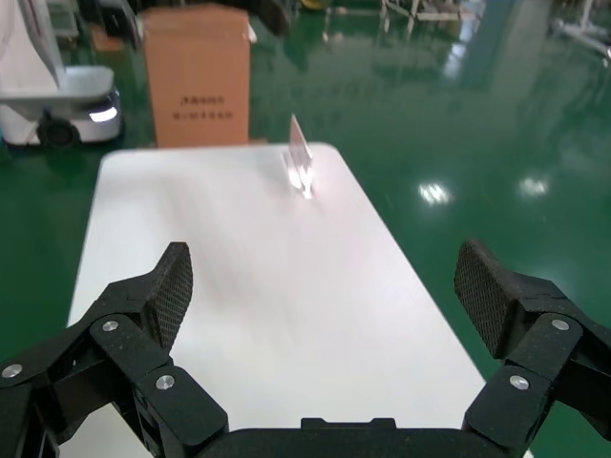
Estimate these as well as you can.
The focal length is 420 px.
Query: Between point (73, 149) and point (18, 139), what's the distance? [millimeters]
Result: 284
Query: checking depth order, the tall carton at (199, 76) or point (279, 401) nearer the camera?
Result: point (279, 401)
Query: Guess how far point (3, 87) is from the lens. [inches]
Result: 68.8
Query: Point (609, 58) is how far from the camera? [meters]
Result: 3.253
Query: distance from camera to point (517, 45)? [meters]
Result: 3.392
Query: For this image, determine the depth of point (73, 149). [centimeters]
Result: 189.1
